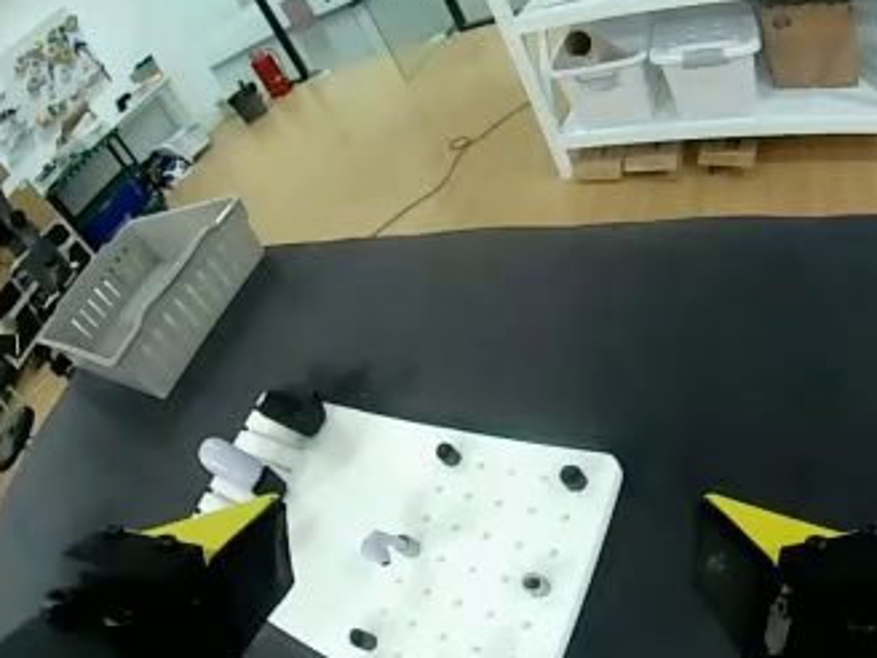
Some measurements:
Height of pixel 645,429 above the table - 0.0 inches
